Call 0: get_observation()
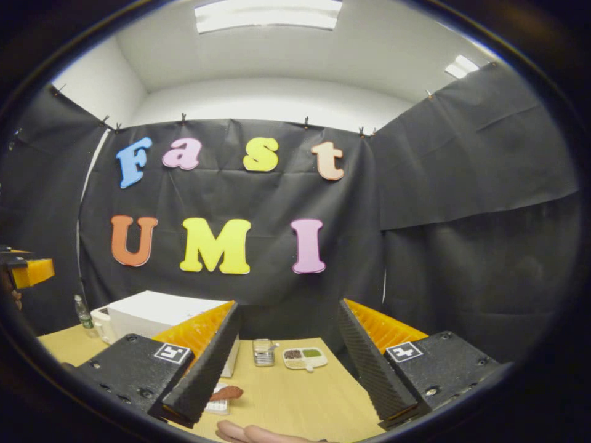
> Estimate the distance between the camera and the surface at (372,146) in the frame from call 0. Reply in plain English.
The surface at (372,146) in the frame from call 0 appears at a camera distance of 1.167 m.
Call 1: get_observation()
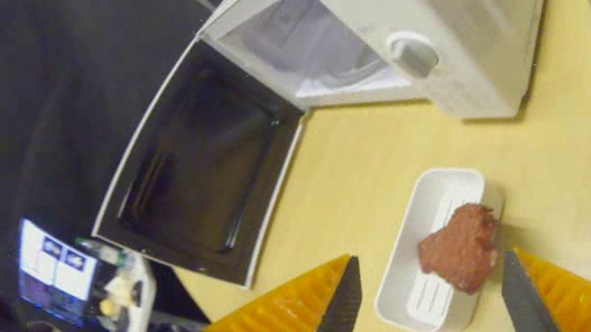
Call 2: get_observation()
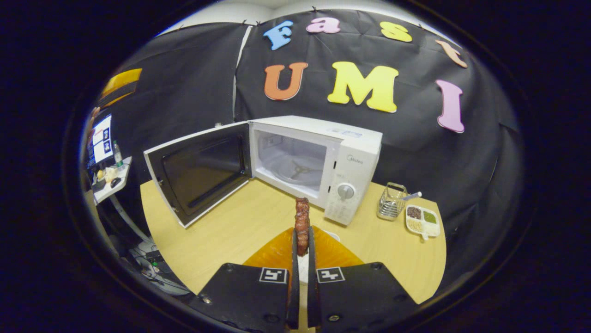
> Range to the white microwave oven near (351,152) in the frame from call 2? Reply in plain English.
The distance from the camera to the white microwave oven near (351,152) in the frame from call 2 is 0.293 m.
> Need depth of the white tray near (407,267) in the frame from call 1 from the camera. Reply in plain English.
The white tray near (407,267) in the frame from call 1 has a depth from the camera of 0.305 m.
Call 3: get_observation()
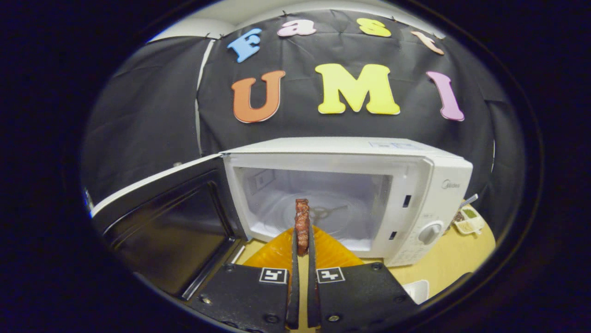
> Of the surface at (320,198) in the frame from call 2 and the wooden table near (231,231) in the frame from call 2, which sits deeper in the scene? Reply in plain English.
As for the surface at (320,198) in the frame from call 2 and the wooden table near (231,231) in the frame from call 2, the farther away is the surface at (320,198) in the frame from call 2.
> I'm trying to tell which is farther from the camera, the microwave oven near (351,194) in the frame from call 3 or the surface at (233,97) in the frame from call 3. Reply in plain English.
Of the microwave oven near (351,194) in the frame from call 3 and the surface at (233,97) in the frame from call 3, the more remote from the camera is the surface at (233,97) in the frame from call 3.
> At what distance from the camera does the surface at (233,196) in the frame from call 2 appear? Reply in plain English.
The z-distance from the camera to the surface at (233,196) in the frame from call 2 is 0.491 m.
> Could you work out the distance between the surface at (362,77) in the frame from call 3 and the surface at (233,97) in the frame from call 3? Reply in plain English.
The distance separating the surface at (362,77) in the frame from call 3 and the surface at (233,97) in the frame from call 3 is roughly 0.643 m.
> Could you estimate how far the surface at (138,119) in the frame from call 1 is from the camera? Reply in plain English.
The surface at (138,119) in the frame from call 1 sits 1.234 m from the camera.
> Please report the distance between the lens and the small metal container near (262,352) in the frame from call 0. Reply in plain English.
Along the camera's viewing axis, the small metal container near (262,352) in the frame from call 0 is 0.559 m out.
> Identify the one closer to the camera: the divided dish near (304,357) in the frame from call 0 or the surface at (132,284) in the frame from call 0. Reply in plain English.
Of the divided dish near (304,357) in the frame from call 0 and the surface at (132,284) in the frame from call 0, the one in front from the camera's view is the divided dish near (304,357) in the frame from call 0.
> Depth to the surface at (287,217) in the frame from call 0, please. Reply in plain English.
The camera's distance to the surface at (287,217) in the frame from call 0 comes out to 1.004 m.
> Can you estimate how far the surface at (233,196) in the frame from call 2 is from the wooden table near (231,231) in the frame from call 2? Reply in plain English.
The 3D distance between the wooden table near (231,231) in the frame from call 2 and the surface at (233,196) in the frame from call 2 comes to 0.173 m.
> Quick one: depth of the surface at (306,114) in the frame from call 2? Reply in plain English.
The surface at (306,114) in the frame from call 2 appears at a camera distance of 0.772 m.
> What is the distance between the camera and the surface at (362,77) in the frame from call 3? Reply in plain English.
The camera's distance to the surface at (362,77) in the frame from call 3 comes out to 0.467 m.
